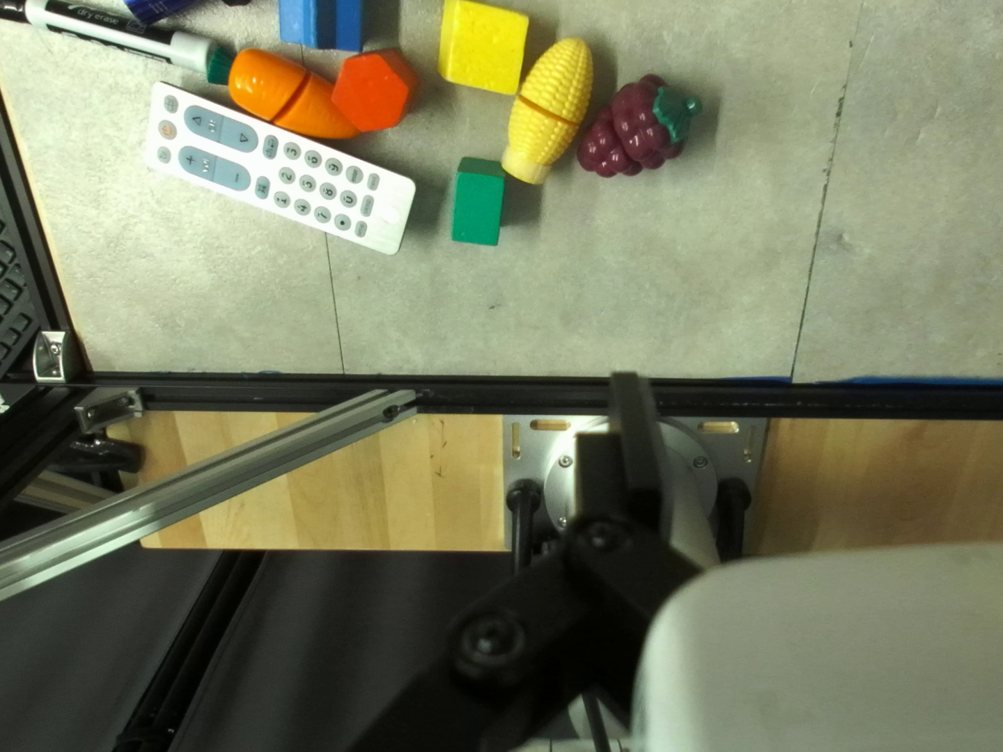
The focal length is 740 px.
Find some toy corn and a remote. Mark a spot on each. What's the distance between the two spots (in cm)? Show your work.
Toy corn: at (548, 111), depth ~ 39.1 cm
Remote: at (242, 157), depth ~ 41.8 cm
Difference across the image ~ 17.3 cm
Depth difference = 41.8 - 39.1 = 2.7 cm
Distance = sqrt(difference across the image**2 + depth difference**2) = sqrt(17.3**2 + 2.7**2) = 17.5 cm
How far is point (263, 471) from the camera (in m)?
0.43
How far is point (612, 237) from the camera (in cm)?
46.4
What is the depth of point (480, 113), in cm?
42.9
